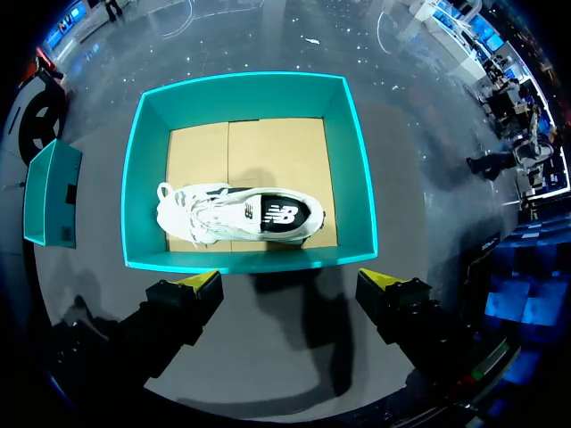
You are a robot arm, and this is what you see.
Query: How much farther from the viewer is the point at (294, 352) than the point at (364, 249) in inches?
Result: 2.9 inches.
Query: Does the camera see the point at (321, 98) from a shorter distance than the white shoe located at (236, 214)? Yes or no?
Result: No.
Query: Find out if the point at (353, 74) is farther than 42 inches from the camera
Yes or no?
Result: No.
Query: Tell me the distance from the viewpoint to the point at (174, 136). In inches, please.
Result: 13.8 inches.
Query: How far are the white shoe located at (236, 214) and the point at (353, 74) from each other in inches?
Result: 21.4 inches.
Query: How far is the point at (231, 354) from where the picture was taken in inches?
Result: 12.4 inches.
